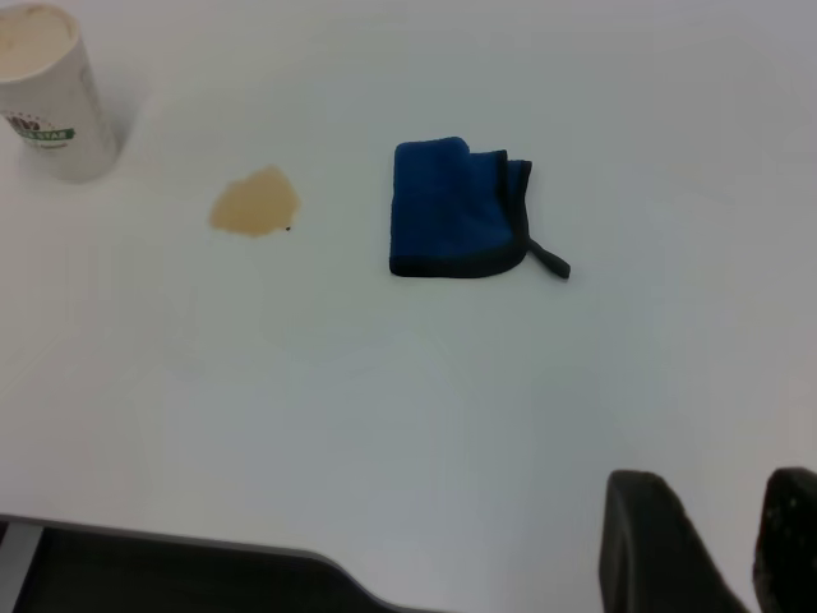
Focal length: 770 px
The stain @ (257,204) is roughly 69 mm across.
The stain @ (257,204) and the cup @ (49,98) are 162 mm apart.
